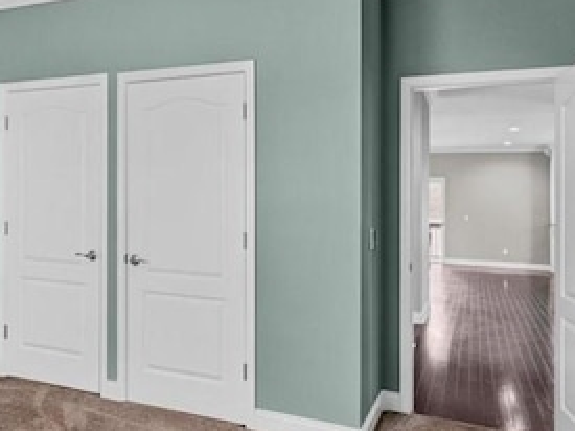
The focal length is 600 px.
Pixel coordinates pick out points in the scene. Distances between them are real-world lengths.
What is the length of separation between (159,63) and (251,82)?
648 millimetres

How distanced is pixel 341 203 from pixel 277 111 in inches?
25.1

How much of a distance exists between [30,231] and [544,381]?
12.8 ft

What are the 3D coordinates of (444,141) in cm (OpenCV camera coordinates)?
(293, -144, 1256)

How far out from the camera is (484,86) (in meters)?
3.99

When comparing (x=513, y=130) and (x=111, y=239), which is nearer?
(x=111, y=239)

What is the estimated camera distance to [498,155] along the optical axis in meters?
14.2

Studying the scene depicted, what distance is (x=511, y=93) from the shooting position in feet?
24.2

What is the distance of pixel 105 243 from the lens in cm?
379

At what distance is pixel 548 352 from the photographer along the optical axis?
19.0ft

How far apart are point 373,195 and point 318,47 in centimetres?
90

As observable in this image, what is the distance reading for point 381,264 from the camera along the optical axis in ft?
12.8

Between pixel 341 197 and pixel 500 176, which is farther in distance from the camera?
pixel 500 176

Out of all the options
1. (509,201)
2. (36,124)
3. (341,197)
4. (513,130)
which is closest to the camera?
(341,197)

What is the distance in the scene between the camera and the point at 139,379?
3.70 metres

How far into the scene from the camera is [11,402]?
353 centimetres

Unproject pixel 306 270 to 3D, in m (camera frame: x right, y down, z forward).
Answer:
(0.08, 0.31, 3.39)

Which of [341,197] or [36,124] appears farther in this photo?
[36,124]

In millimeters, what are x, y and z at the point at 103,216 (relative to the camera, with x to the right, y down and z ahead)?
(-1211, 7, 3790)

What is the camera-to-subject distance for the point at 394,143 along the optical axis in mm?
4002

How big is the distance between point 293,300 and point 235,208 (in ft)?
2.04

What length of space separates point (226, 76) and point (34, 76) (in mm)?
1480

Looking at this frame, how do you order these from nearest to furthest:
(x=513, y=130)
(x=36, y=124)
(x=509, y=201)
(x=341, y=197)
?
(x=341, y=197) → (x=36, y=124) → (x=513, y=130) → (x=509, y=201)
